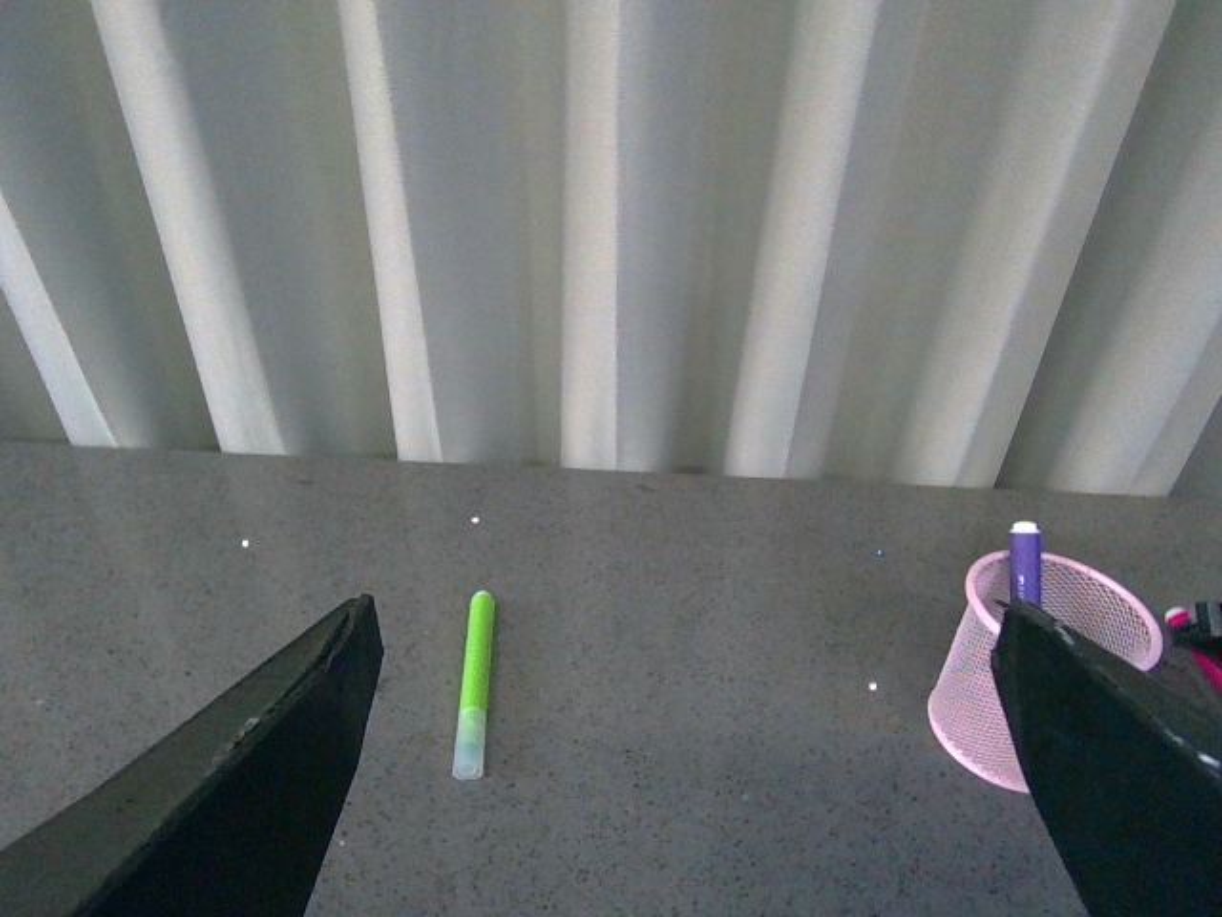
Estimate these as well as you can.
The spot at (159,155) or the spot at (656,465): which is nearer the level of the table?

The spot at (656,465)

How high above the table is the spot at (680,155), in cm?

26.4 cm

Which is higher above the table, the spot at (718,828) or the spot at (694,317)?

The spot at (694,317)

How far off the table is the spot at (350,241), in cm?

18.4 cm

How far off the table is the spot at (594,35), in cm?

33.6 cm

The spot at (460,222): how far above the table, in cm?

21.1 cm

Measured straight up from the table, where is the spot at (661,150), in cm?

26.8 cm

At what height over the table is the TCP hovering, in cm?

27.5 cm

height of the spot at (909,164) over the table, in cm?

26.3 cm

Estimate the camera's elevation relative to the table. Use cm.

34.4 cm

